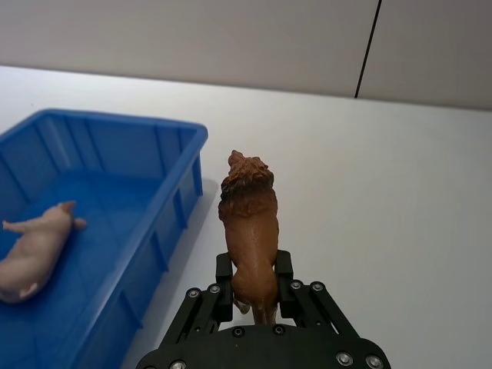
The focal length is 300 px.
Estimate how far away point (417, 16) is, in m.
0.417
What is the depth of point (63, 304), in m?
0.220
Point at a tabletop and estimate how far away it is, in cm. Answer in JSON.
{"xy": [369, 192], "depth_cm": 32.6}
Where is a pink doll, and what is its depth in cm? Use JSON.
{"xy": [31, 249], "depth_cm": 22.0}
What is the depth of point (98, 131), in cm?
30.3
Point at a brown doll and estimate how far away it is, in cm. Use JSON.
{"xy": [249, 218], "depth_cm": 16.2}
